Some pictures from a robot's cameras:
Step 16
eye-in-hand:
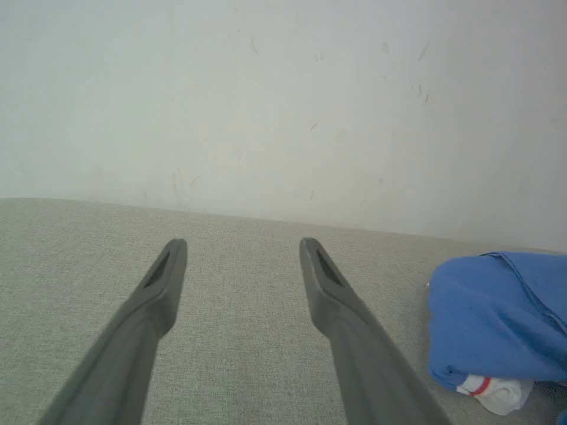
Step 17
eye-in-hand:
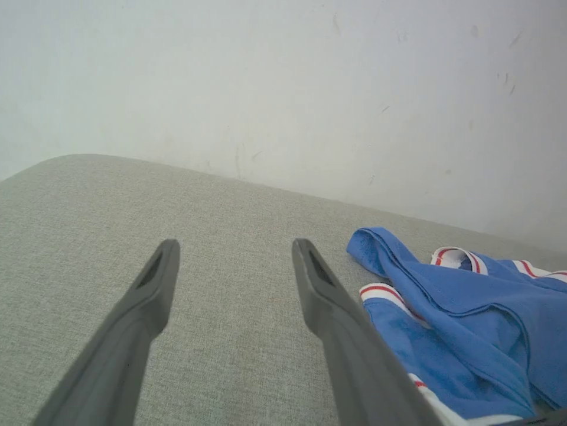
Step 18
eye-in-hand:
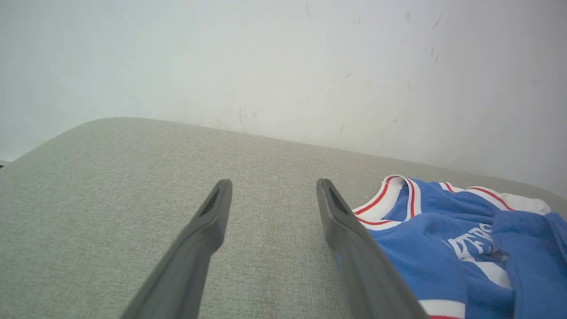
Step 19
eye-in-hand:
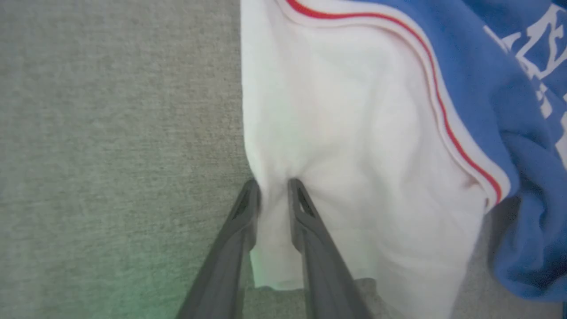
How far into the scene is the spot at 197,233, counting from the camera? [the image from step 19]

8.1 cm

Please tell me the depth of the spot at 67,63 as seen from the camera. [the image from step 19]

7.7 cm

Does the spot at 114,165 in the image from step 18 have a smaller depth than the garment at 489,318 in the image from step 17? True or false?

false

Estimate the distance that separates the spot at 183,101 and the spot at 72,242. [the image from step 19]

6.2 cm

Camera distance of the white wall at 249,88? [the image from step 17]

49.1 cm

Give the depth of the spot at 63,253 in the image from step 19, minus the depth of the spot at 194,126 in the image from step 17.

-46.0 cm

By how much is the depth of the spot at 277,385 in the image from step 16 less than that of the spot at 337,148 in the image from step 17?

34.3 cm

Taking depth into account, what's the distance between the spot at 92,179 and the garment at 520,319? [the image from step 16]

60.7 cm

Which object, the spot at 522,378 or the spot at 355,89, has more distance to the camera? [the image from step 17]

the spot at 355,89

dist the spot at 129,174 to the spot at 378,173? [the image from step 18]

36.6 cm

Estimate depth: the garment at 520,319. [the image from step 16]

22.0 cm

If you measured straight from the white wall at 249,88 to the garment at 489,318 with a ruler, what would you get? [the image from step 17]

44.6 cm

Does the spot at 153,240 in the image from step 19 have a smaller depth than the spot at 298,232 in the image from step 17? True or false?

true

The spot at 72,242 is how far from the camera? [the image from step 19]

7.2 cm

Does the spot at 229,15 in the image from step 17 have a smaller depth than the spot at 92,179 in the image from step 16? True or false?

true

